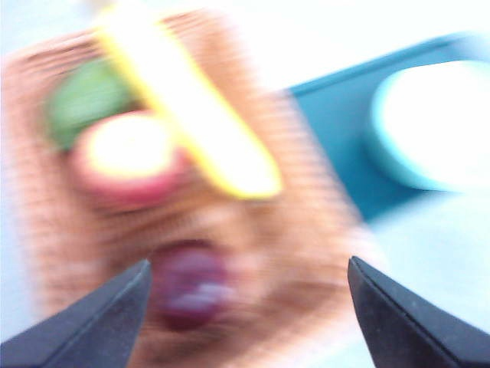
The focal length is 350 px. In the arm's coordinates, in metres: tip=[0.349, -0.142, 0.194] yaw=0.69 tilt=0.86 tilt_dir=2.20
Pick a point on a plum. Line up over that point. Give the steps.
Plum: pixel (192, 286)
Going straight down, the gripper lands at: (238, 324)
Gap right in the image ~ -0.031 m
Gap up in the image ~ 0.015 m
Image right, in the arm's axes = (cos(yaw), sin(yaw)) = (cos(0.69), sin(0.69)) = (0.771, 0.637)
Image up, in the arm's axes = (-sin(yaw), cos(yaw)) = (-0.637, 0.771)
Move = gap right * image right + gap up * image up = -0.031 * (0.771, 0.637) + 0.015 * (-0.637, 0.771) = (-0.033, -0.008) m
New position = tip + move = (0.349, -0.142) + (-0.033, -0.008) = (0.316, -0.150) m
Length of the move = sqrt((-0.033)**2 + (-0.008)**2) = 0.034 m
Lined up already (within 0.02 m)? 0.034 >= 0.02, so no
